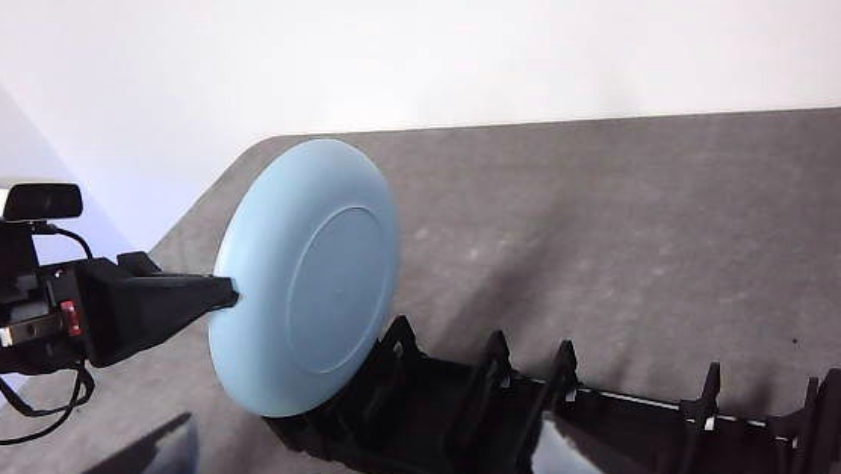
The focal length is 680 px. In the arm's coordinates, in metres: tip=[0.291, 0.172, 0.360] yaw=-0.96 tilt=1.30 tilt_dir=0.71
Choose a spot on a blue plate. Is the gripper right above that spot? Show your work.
Blue plate: at (313, 273)
Going straight down, the gripper lands: below the image
Error right in the image ≈ -0.081 m
Error up in the image ≈ 0.262 m
Image right, in the arm's axes = (cos(yaw), sin(yaw)) = (cos(-0.96), sin(-0.96)) = (0.574, -0.819)
Image up, in the arm's axes = (-sin(yaw), cos(yaw)) = (0.819, 0.574)
Move = error right · image right + error up · image up = -0.081 · (0.574, -0.819) + 0.262 · (0.819, 0.574) = (0.168, 0.217) m
Target = tip + move = (0.291, 0.172) + (0.168, 0.217) = (0.459, 0.389) m
Distance to move = √(0.168² + 0.217²) = 0.274 m
Lined up (within 0.02 m)? 0.274 ≥ 0.02, so no
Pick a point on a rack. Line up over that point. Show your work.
Rack: at (478, 423)
Going straight down, the gripper lands: below the image
Error right in the image ≈ -0.016 m
Error up in the image ≈ 0.267 m
Image right, in the arm's axes = (cos(yaw), sin(yaw)) = (cos(-0.96), sin(-0.96)) = (0.574, -0.819)
Image up, in the arm's axes = (-sin(yaw), cos(yaw)) = (0.819, 0.574)
Move = error right · image right + error up · image up = -0.016 · (0.574, -0.819) + 0.267 · (0.819, 0.574) = (0.209, 0.166) m
Target = tip + move = (0.291, 0.172) + (0.209, 0.166) = (0.500, 0.338) m
Distance to move = √(0.209² + 0.166²) = 0.267 m
Lined up before moving (within 0.02 m)? 0.267 ≥ 0.02, so no
